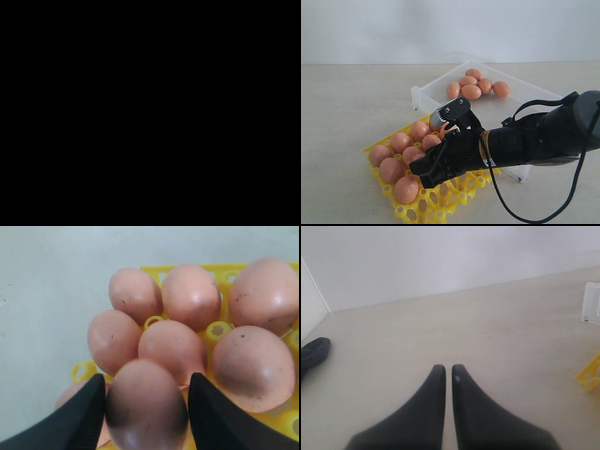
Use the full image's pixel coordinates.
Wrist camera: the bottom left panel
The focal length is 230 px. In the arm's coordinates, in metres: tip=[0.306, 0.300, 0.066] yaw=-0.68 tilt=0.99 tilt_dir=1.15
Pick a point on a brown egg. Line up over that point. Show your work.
Brown egg: at (147, 405)
Where the gripper would land: (147, 389)
Error right in the picture ~ 0.005 m
Error up in the picture ~ -0.013 m
Picture right, in the arm's axes = (cos(yaw), sin(yaw)) = (cos(-0.68), sin(-0.68)) = (0.778, -0.629)
Picture up, in the arm's axes = (-sin(yaw), cos(yaw)) = (0.629, 0.778)
Move = error right * picture right + error up * picture up = 0.005 * (0.778, -0.629) + (-0.013) * (0.629, 0.778) = (-0.004, -0.013) m
Goal = tip + move = (0.306, 0.300) + (-0.004, -0.013) = (0.302, 0.287) m
Distance to move = sqrt((-0.004)**2 + (-0.013)**2) = 0.014 m
Lined up before the move (within 0.02 m)? 0.014 < 0.02, so yes
